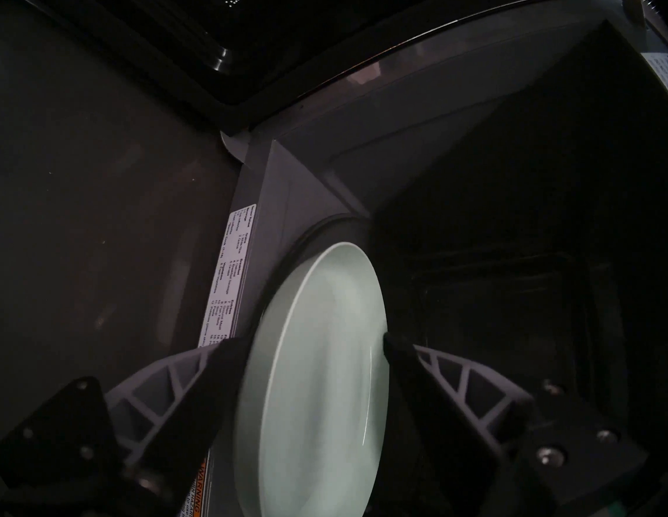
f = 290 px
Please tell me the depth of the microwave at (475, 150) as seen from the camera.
213 millimeters

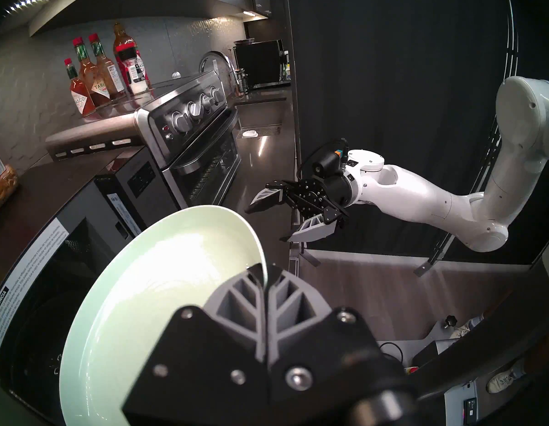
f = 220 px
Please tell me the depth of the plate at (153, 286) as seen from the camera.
178 millimeters

